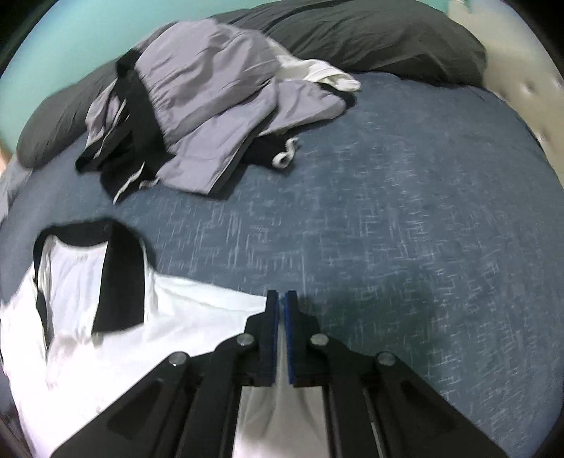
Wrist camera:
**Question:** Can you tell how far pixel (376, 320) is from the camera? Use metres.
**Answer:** 0.127

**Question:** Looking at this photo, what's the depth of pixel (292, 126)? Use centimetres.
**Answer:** 23.6

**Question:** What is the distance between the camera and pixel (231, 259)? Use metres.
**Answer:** 0.163

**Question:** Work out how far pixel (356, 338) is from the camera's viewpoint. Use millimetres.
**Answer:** 122

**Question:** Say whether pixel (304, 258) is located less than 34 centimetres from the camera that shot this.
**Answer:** Yes

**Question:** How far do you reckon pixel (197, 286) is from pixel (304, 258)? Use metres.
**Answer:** 0.083

